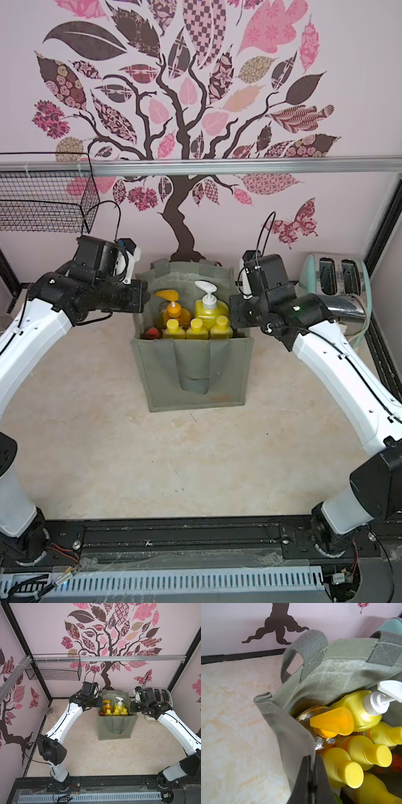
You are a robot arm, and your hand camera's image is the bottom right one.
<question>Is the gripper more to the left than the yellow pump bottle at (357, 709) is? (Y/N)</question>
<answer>Y.</answer>
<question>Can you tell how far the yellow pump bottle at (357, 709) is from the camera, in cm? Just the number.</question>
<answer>19.8</answer>
